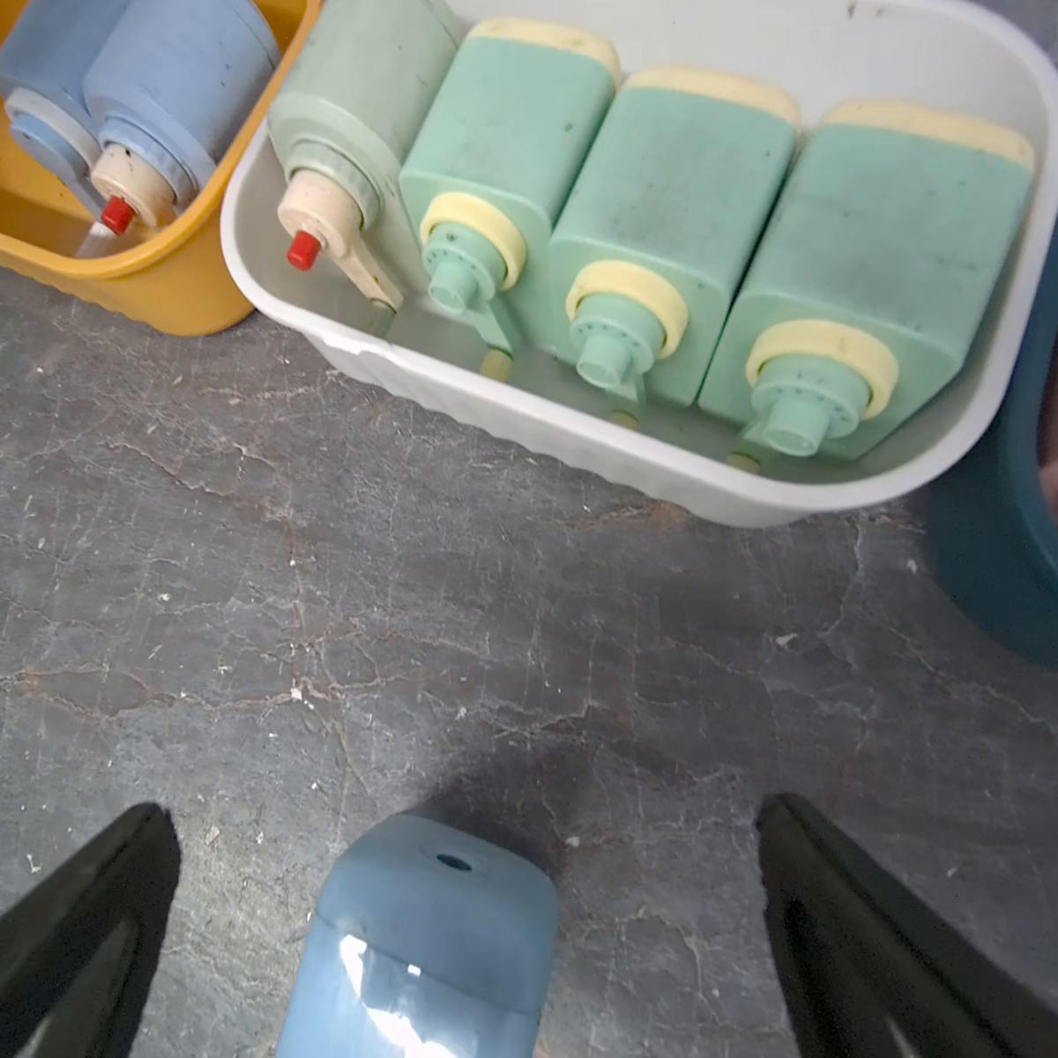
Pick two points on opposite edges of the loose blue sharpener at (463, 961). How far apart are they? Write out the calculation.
Physical span ~ 5.3 cm
Edges: (311, 929), (549, 979)
Span in pixels = sqrt((549 - 311)**2 + (979 - 929)**2) = 243 px
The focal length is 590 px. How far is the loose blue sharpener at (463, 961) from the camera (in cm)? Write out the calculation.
Distance from the camera = focal length * physical span / span in pixels = 590 * 5.3 / 243 = 12.9 cm
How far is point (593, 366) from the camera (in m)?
0.177
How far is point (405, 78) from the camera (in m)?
0.193
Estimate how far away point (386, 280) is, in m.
0.233
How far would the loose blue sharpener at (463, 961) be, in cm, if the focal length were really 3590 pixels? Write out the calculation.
Distance from the camera = focal length * physical span / span in pixels = 3590 * 5.3 / 243 = 78.3 cm
